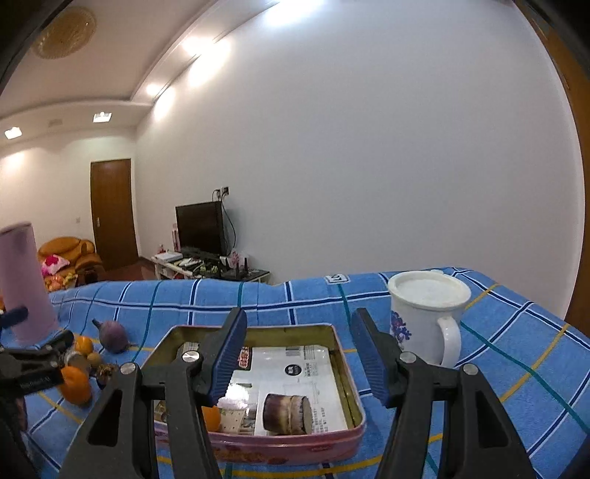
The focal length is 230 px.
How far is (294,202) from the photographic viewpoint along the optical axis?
1415mm

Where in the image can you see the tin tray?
(351,396)

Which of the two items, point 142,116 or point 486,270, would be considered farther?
point 142,116

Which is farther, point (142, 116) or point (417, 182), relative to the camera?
point (142, 116)

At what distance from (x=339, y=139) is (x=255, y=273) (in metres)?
1.082

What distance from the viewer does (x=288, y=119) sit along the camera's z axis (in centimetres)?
129.6

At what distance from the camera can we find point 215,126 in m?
1.718

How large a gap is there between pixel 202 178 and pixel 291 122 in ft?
3.610

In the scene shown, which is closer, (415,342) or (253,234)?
(415,342)

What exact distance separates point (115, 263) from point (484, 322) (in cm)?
476.0

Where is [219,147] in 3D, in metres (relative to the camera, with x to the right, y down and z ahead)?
(-0.679, -0.930, 1.732)

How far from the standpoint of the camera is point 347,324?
30.0 cm

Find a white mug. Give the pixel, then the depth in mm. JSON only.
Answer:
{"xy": [427, 313], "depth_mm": 187}

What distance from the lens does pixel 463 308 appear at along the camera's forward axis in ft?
0.595

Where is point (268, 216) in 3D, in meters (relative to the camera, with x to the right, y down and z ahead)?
(-0.203, -0.260, 1.561)

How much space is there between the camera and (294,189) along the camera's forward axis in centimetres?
139.4

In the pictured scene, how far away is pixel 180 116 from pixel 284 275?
2253 mm

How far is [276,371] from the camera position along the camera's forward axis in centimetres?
23.5

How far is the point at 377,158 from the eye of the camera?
1.052m
